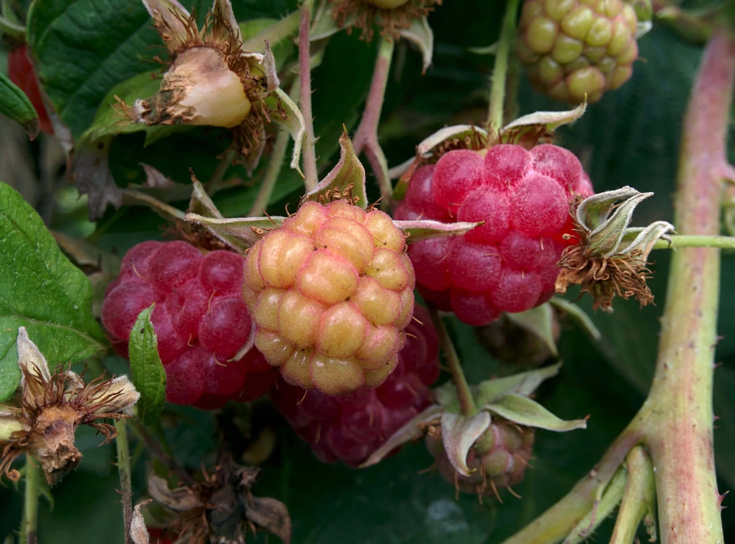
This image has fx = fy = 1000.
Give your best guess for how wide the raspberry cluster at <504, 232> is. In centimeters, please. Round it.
2
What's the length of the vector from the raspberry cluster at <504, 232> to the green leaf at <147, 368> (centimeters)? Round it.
4
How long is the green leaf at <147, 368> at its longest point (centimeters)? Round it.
1
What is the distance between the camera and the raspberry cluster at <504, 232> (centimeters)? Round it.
10
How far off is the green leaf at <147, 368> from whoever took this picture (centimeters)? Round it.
10
